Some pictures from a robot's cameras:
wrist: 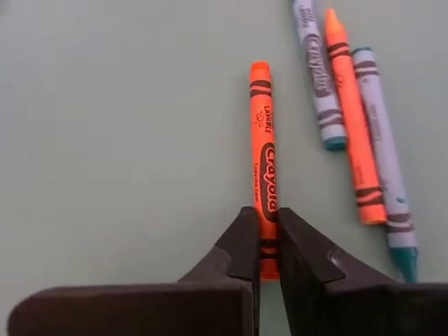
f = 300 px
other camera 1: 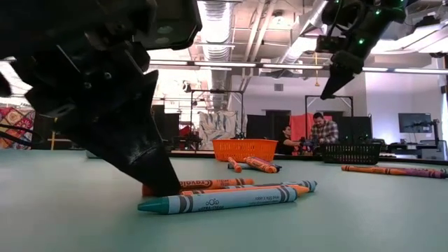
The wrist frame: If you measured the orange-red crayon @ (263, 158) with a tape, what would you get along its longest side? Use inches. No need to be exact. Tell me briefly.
It's 3 inches long.
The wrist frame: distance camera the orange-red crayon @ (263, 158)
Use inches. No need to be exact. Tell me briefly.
4 inches from the camera.
